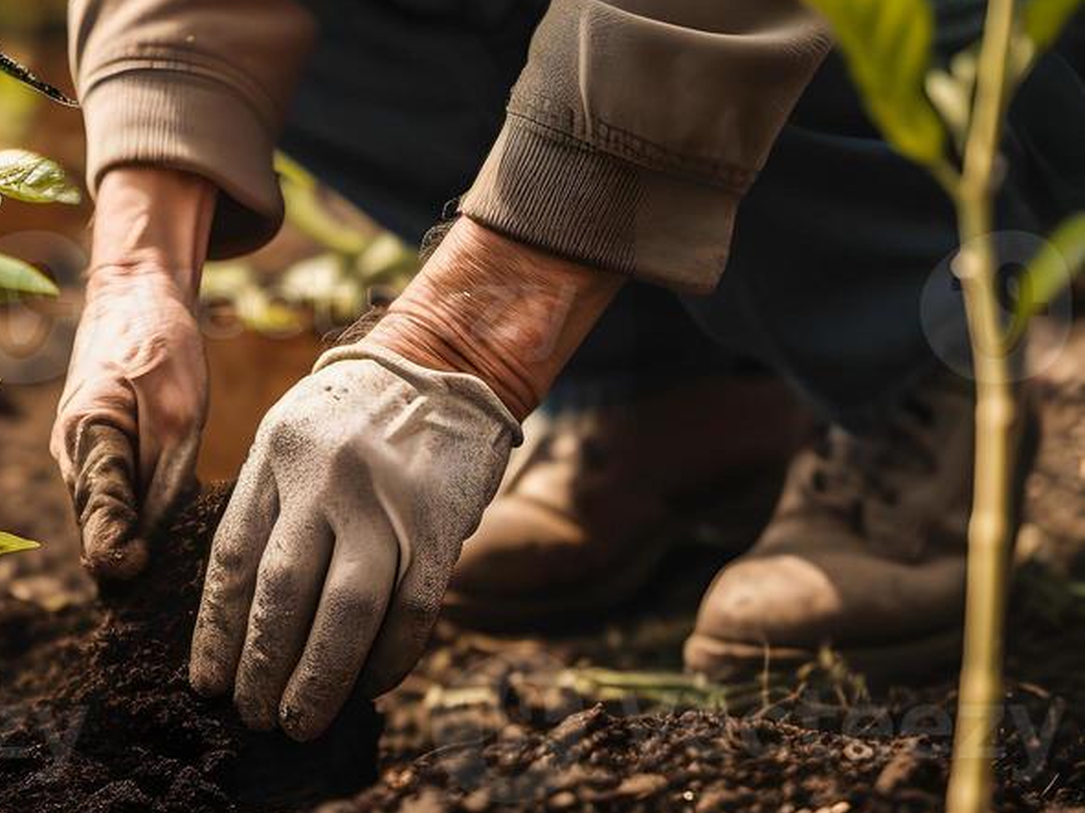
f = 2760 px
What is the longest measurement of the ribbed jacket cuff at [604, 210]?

0.11 meters

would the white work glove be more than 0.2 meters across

nope

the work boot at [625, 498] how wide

0.10 meters

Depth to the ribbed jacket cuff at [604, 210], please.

1.21 meters

